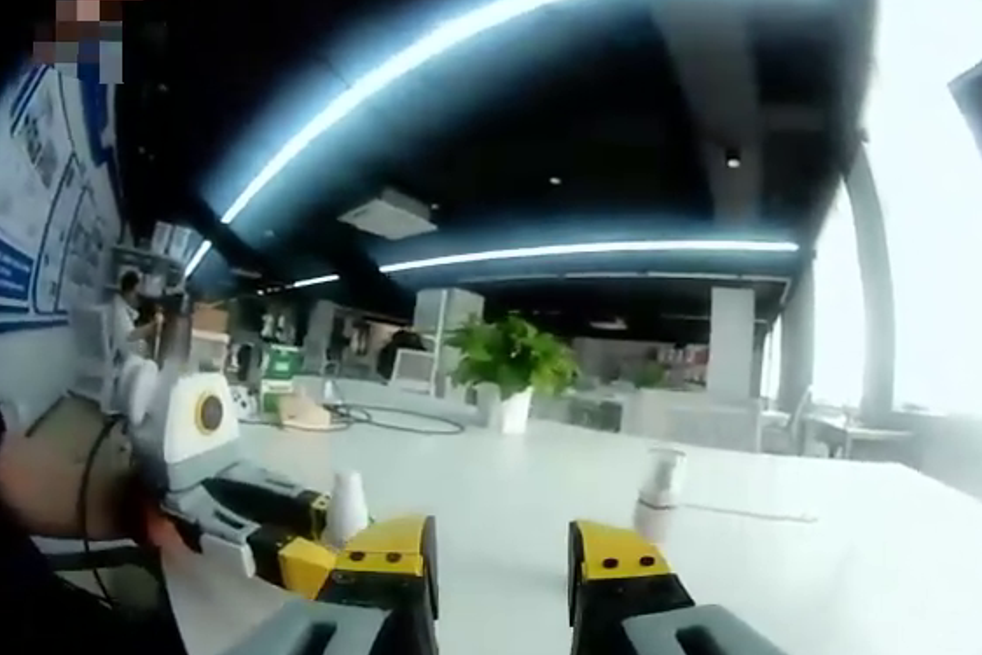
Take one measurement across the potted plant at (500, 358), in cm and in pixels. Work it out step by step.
Actual span ≈ 25.1 cm
Endpoints: (466, 324), (533, 390)
Span in pixels = √((533 - 466)² + (390 - 324)²) = 94 px
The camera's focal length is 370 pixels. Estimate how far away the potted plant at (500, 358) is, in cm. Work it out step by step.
Distance = focal length · actual span / span in pixels = 370 · 25.1 / 94 = 98.8 cm
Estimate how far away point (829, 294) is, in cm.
266.7
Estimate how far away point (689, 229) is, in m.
3.388
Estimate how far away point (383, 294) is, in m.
5.410
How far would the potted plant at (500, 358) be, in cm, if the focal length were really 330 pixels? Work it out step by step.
Distance = focal length · actual span / span in pixels = 330 · 25.1 / 94 = 88.1 cm
